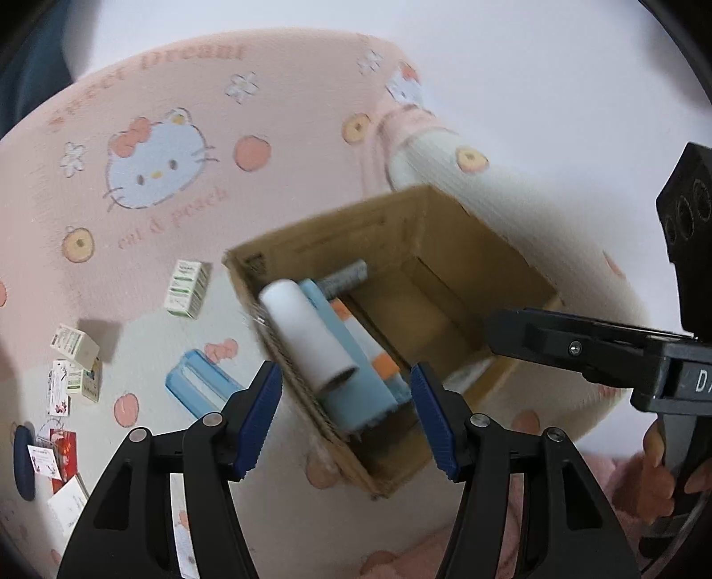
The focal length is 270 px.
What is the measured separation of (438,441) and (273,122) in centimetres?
52.1

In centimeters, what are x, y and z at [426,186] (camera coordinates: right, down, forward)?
(10.6, -15.8, 36.4)

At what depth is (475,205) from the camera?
34.9cm

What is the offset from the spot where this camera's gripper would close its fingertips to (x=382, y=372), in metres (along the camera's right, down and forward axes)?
(0.030, 0.044, 0.143)

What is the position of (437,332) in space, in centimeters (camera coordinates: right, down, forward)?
(13.7, 6.1, 43.1)

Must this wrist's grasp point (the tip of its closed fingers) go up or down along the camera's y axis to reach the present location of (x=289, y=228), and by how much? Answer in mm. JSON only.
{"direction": "up", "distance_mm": 107}

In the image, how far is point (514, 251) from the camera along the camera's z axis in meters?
0.297

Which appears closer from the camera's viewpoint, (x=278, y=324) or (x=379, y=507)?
(x=278, y=324)

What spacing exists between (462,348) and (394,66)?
1.948 ft

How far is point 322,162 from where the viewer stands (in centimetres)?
50.8

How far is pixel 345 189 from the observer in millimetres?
562

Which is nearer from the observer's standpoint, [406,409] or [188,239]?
[406,409]

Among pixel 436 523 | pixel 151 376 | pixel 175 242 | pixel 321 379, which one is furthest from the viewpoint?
pixel 175 242

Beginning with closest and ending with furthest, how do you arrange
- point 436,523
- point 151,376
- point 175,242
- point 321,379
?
point 321,379 → point 436,523 → point 151,376 → point 175,242

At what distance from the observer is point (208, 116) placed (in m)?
0.335

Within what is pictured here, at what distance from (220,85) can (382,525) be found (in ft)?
2.284

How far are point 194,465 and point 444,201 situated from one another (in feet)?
1.262

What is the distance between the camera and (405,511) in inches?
10.79

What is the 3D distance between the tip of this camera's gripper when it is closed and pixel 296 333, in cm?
10.6

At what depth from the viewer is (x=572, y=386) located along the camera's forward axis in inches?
15.35

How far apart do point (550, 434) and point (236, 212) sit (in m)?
0.519

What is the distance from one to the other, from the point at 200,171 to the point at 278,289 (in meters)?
0.307

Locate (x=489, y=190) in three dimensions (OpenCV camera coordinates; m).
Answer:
(0.196, -0.151, 0.339)

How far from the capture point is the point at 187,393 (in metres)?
0.334

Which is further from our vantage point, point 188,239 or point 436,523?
point 188,239

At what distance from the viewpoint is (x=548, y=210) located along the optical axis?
12.15 inches

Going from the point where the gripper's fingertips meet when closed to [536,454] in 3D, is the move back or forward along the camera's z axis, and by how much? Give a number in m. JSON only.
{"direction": "back", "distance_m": 0.072}
